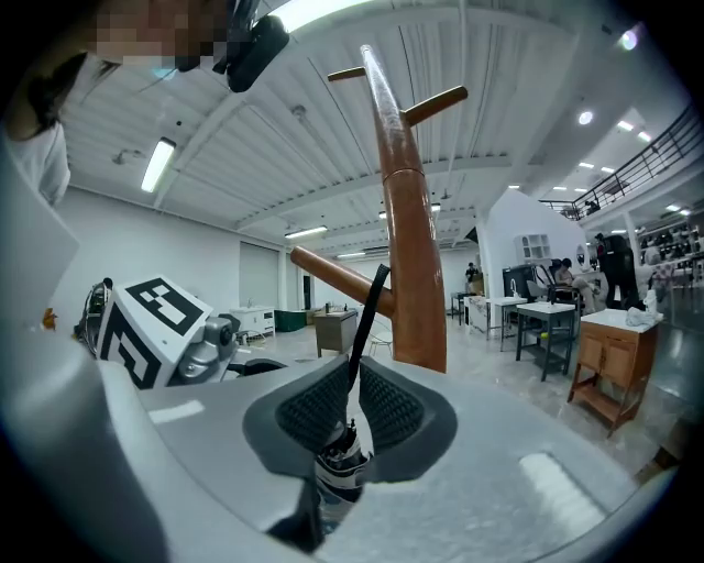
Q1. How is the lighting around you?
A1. The room is lit by bright ceiling lights, while the corners of the view are dark.

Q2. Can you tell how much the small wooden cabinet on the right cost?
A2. No, the photo can't show that.

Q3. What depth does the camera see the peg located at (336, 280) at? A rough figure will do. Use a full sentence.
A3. The camera is separated from the peg located at (336, 280) by 0.1m.

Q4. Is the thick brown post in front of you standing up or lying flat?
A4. Standing up

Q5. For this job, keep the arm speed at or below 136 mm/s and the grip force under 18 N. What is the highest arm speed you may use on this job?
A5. The highest arm speed I may use is 136 mm/s.

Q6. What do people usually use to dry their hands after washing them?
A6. A towel

